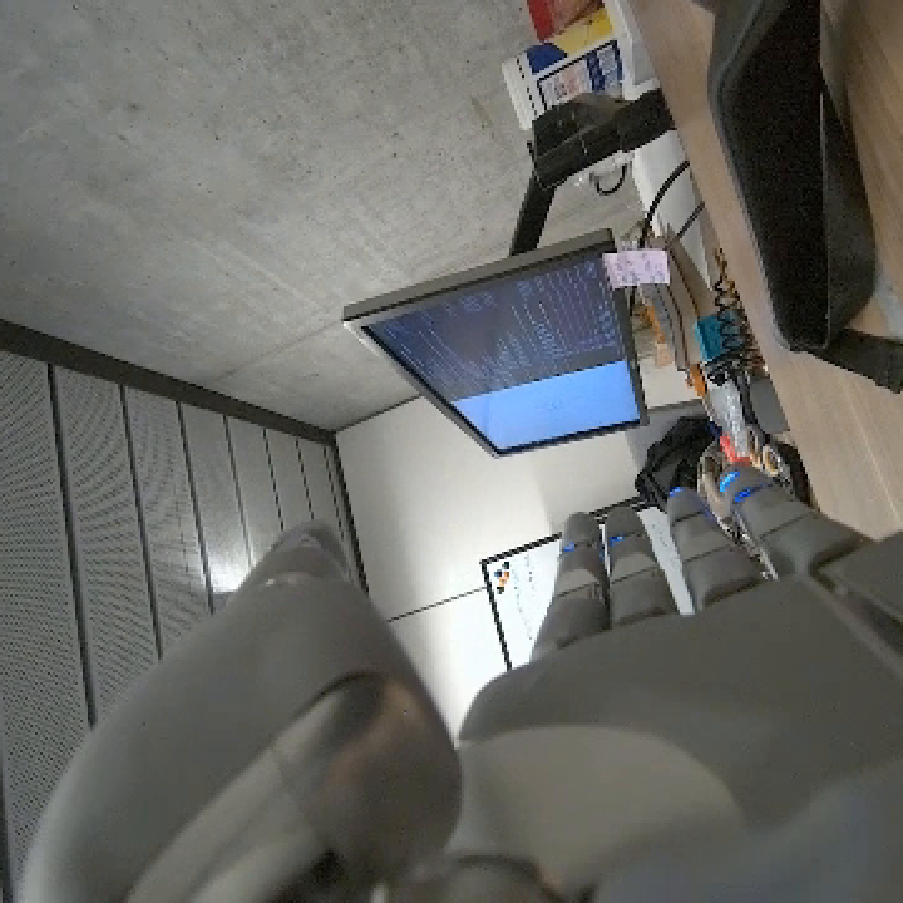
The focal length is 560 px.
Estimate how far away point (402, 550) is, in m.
2.563
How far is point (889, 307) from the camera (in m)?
0.284
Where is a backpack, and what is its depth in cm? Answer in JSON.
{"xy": [793, 164], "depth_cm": 26.7}
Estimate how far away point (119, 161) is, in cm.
113.3
